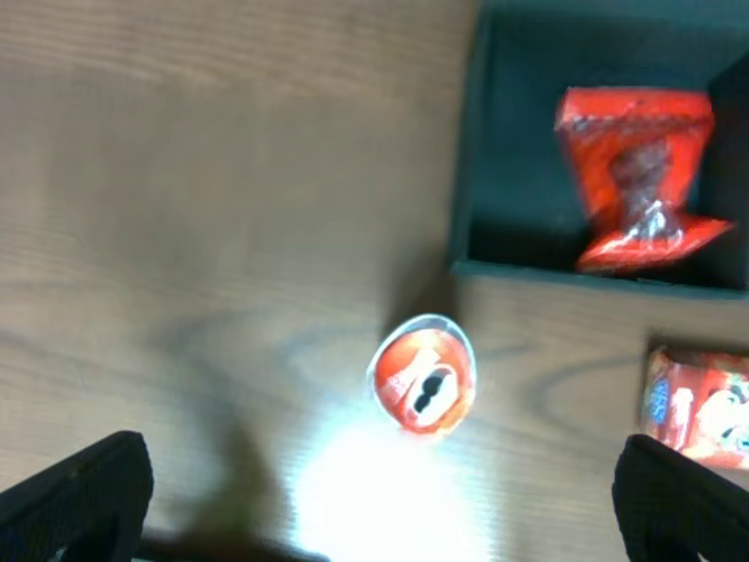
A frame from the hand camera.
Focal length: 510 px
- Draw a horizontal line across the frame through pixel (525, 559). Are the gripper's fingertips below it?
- no
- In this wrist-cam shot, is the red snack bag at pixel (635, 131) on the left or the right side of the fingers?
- right
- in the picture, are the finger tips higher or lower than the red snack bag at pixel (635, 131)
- lower
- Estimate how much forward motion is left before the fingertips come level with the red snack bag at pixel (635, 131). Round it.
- 12 inches
